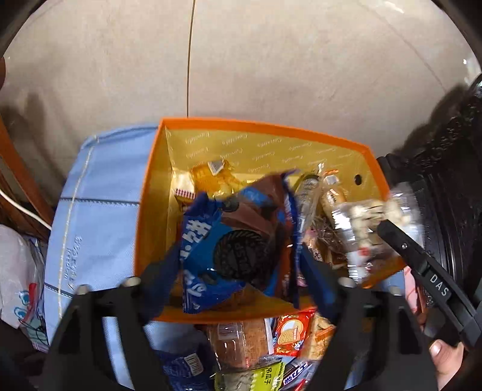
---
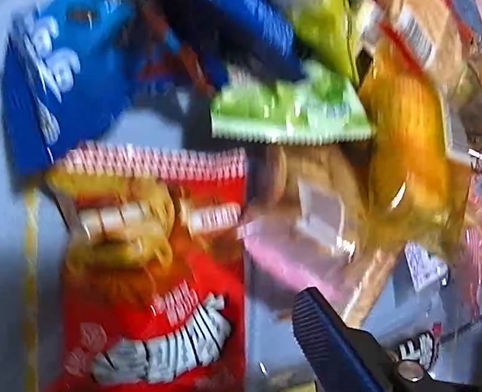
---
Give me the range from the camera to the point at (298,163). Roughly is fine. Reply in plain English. 16 centimetres.
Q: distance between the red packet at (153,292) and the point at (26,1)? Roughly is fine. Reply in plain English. I get 15 centimetres.
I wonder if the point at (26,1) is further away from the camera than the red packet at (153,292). yes
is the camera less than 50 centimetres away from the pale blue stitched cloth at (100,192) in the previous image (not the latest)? yes
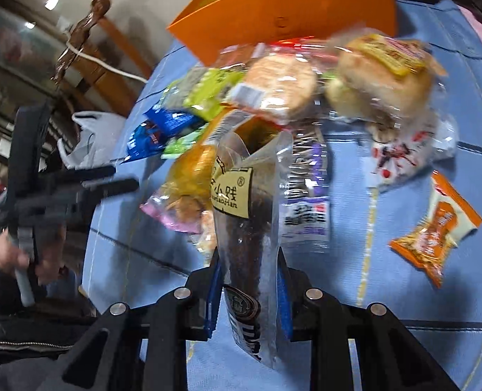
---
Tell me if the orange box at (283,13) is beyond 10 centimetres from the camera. yes
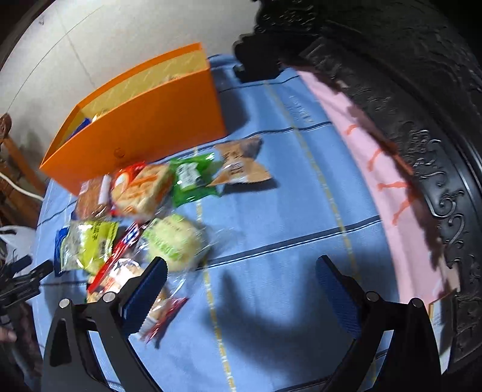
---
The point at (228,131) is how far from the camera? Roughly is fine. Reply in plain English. Estimated at 27 centimetres.
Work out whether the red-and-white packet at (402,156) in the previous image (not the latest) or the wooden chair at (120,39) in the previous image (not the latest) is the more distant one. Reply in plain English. The wooden chair, it's more distant.
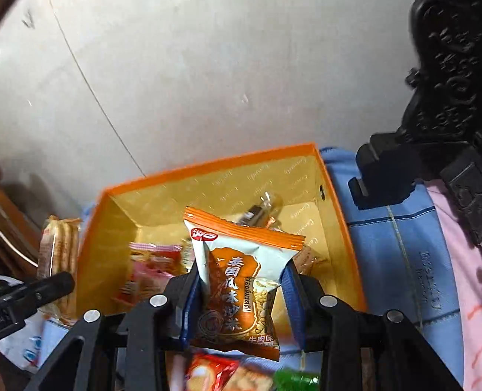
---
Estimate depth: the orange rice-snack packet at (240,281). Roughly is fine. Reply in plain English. Its depth is about 10 centimetres.
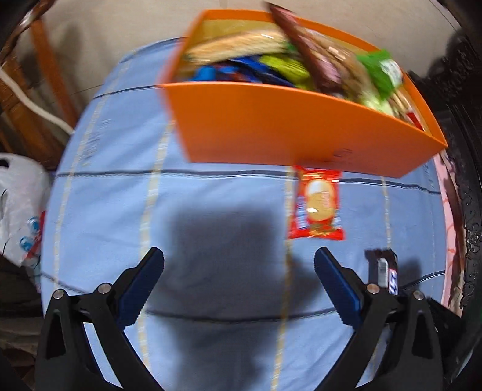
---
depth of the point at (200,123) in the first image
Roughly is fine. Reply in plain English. It's roughly 21 centimetres from the lens.
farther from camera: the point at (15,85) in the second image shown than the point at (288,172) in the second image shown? no
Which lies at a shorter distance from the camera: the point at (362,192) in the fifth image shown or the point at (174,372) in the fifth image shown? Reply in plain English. Pretty sure it's the point at (174,372) in the fifth image shown.
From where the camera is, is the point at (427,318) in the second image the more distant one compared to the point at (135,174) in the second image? yes
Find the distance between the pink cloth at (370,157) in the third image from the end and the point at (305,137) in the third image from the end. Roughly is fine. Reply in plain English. They're about 10 centimetres apart.
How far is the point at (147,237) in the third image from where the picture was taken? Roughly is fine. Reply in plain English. 29 centimetres.
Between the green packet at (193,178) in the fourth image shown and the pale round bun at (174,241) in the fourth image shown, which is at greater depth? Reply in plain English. The green packet is more distant.
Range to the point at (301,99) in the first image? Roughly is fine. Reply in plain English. About 26 centimetres.
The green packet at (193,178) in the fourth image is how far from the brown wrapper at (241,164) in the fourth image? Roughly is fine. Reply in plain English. Roughly 6 centimetres.
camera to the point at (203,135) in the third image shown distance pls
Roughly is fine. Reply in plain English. Close to 19 centimetres.
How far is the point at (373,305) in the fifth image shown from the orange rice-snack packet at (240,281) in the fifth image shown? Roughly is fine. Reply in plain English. Roughly 23 centimetres in a straight line.
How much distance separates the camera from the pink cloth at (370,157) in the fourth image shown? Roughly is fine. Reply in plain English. Roughly 22 centimetres from the viewpoint.
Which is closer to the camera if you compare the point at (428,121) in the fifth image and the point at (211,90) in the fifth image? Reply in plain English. It looks like the point at (428,121) in the fifth image is nearer.
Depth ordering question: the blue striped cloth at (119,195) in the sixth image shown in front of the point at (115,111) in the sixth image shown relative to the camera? yes
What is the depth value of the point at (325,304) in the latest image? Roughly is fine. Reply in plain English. Depth: 14 centimetres.
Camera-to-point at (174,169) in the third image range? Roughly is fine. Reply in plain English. About 20 centimetres.
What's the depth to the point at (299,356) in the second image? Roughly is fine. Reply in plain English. 19 centimetres, roughly.
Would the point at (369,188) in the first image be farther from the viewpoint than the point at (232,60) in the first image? yes
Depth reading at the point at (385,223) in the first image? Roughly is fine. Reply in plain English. Roughly 14 centimetres from the viewpoint.
